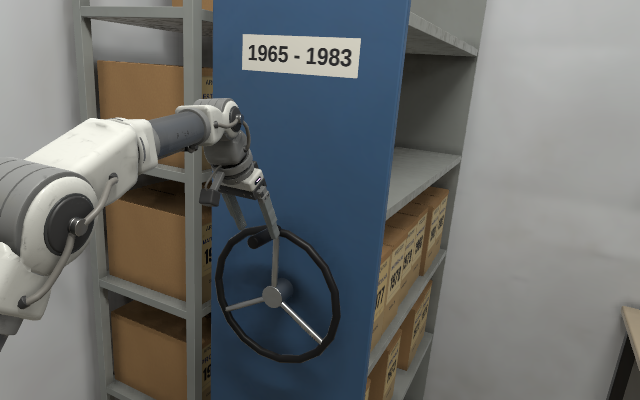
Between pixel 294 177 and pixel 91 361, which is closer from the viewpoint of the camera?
pixel 294 177

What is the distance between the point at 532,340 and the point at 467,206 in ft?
1.937

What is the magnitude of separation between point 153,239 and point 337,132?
67.5cm

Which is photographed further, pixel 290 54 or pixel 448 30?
pixel 448 30

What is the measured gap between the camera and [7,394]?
4.231 feet

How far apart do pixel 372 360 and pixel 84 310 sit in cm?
99.0

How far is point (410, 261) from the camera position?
1344 millimetres

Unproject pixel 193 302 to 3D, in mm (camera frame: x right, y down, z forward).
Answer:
(-333, 270, 1180)

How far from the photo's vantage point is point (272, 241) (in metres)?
0.997

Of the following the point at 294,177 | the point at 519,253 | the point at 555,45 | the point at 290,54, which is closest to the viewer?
the point at 290,54

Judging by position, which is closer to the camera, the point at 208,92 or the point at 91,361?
the point at 208,92

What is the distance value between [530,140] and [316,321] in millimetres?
1114

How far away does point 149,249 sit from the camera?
127.1 cm

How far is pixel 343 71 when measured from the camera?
838 millimetres

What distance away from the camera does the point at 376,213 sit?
2.854ft

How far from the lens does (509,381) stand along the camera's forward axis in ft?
6.091

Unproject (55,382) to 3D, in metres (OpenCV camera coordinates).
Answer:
(-0.840, 0.580, 1.425)

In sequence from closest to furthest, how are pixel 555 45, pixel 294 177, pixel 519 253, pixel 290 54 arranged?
1. pixel 290 54
2. pixel 294 177
3. pixel 555 45
4. pixel 519 253

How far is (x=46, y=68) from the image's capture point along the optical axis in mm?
1219

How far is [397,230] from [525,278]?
83.2cm

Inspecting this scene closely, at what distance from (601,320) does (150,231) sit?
1.602 metres

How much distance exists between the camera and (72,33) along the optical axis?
49.83 inches

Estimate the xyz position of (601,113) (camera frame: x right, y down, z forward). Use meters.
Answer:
(0.951, -0.292, 1.516)
